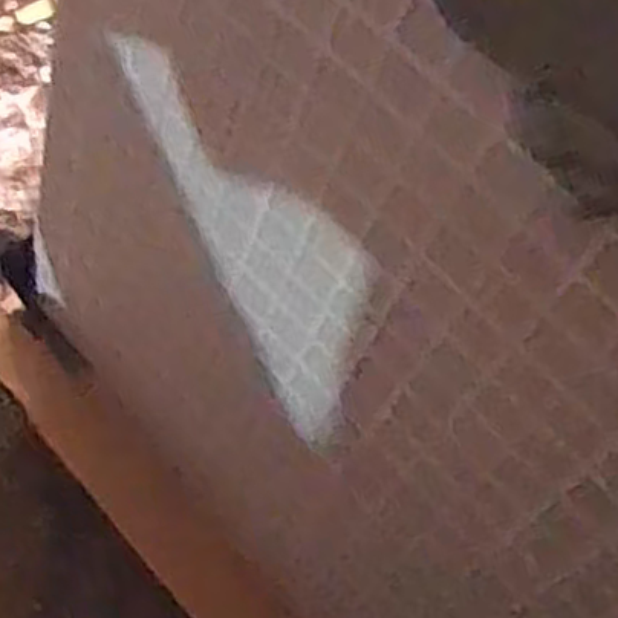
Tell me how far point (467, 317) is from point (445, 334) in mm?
17

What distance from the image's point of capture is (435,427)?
474 mm

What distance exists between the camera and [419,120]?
38.7 centimetres

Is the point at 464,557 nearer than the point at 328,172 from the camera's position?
No

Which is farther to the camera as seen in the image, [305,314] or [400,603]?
[400,603]

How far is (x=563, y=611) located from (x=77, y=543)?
329 millimetres

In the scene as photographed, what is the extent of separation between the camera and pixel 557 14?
33.0cm

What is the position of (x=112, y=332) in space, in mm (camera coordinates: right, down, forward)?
(-124, 15, 680)

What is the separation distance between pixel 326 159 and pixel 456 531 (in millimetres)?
181

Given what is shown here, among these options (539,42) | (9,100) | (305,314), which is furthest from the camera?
(9,100)

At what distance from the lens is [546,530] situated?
17.93 inches

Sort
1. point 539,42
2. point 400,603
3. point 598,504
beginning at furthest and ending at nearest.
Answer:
1. point 400,603
2. point 598,504
3. point 539,42

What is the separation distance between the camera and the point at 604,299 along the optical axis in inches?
14.58

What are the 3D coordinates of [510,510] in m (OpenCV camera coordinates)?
(0.081, 0.082, 0.465)

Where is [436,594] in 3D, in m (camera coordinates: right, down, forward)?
(0.059, 0.135, 0.538)

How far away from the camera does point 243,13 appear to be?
16.79 inches

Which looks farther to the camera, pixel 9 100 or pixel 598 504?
pixel 9 100

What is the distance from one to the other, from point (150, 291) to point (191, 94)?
7.13 inches

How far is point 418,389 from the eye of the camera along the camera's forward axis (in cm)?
46.7

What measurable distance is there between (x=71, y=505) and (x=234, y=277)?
9.90 inches

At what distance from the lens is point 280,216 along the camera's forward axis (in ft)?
1.57

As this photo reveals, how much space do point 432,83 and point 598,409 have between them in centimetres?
12.8

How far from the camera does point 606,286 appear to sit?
0.37 metres
